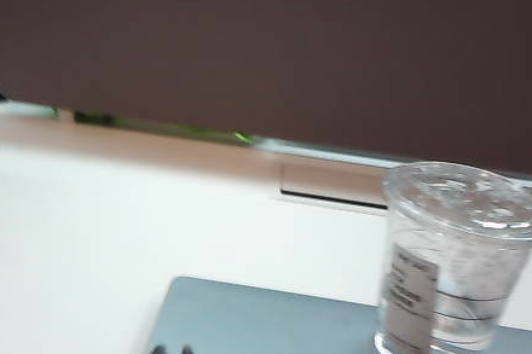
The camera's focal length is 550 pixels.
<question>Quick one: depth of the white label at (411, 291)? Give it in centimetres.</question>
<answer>32.7 cm</answer>
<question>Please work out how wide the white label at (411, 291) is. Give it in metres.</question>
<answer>0.031 m</answer>
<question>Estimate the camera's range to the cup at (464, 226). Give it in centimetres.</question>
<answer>29.9 cm</answer>
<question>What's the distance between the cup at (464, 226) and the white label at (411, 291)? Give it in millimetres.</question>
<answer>55 mm</answer>
